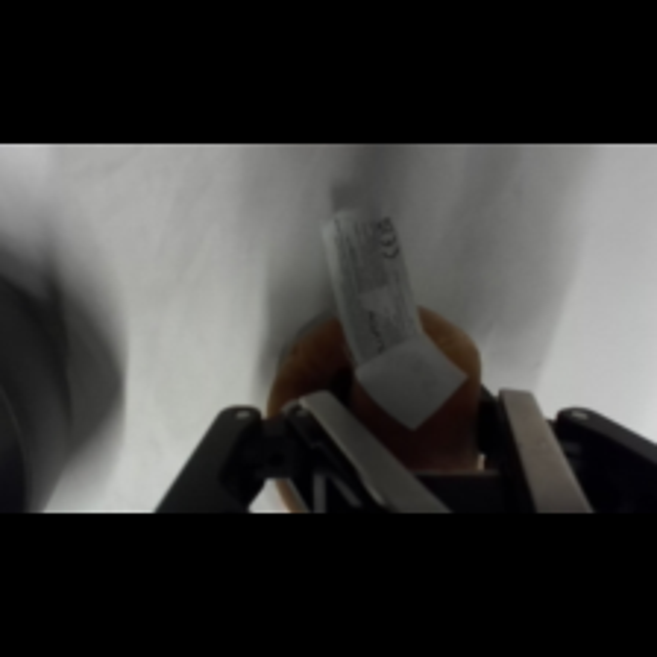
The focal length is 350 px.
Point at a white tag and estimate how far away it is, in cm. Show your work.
Position in the image: (397, 365)
Endpoints: (335, 218), (429, 414)
Span in pixels = √((429 − 335)² + (414 − 218)²) = 217 px
Physical span ≈ 7.8 cm
Distance from the camera = focal length × physical span / span in pixels = 350 × 7.8 / 217 = 12.6 cm
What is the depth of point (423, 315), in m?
0.139
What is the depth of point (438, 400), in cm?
12.0
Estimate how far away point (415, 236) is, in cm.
15.8
